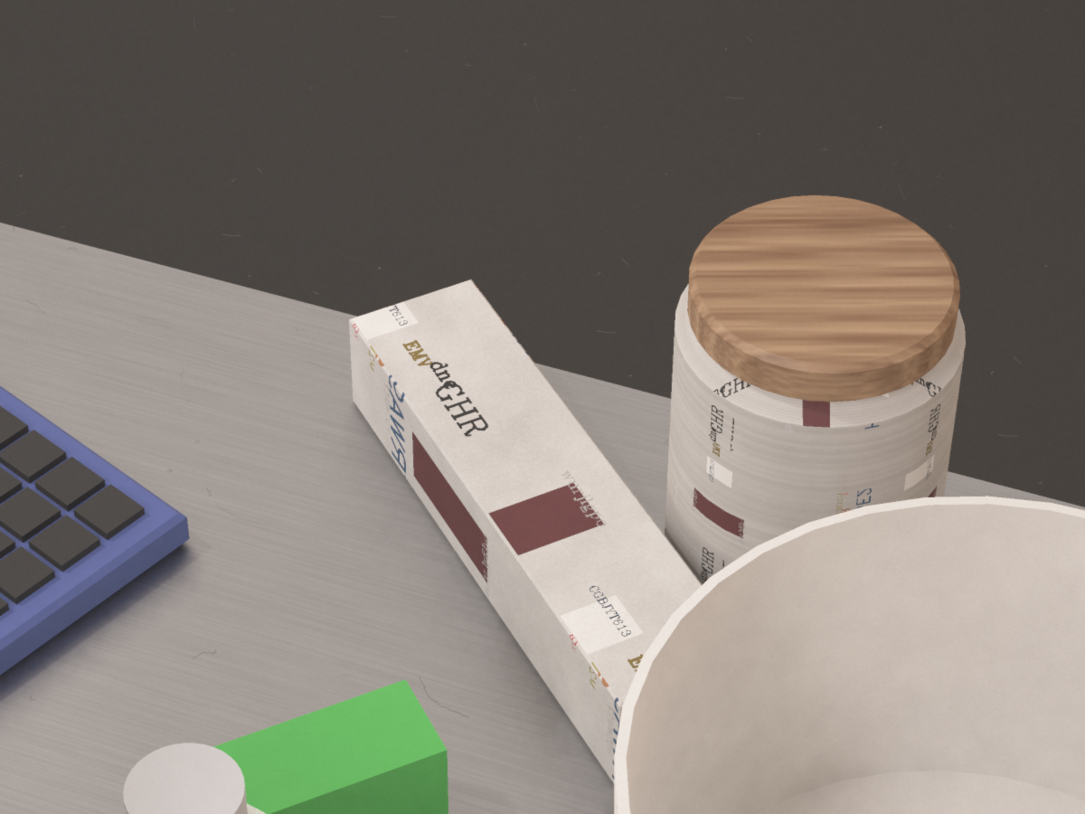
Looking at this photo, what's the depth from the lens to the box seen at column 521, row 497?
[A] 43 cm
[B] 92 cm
[B] 92 cm
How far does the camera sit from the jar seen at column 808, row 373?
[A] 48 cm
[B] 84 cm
[B] 84 cm
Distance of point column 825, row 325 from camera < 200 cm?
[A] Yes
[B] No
[A] Yes
